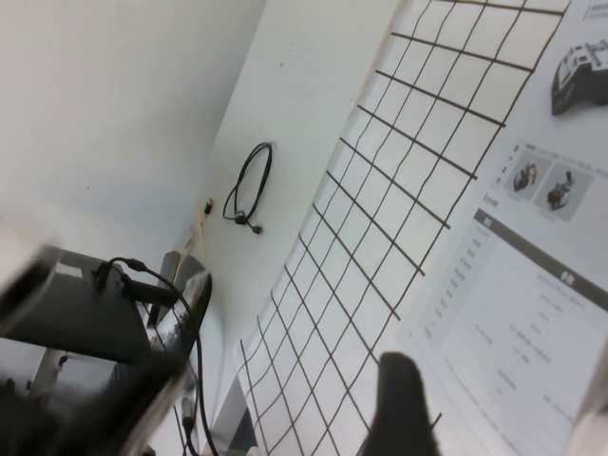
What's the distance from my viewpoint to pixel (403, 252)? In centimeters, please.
48.5
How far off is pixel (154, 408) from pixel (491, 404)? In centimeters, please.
19.7
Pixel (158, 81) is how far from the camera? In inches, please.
46.6
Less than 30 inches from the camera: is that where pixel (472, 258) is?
Yep.
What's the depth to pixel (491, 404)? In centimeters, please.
33.4
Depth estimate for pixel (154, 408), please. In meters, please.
0.237
